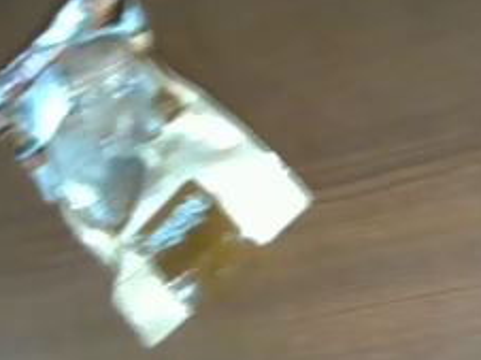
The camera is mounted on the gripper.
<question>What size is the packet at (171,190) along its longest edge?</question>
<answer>close to 21.9 cm</answer>
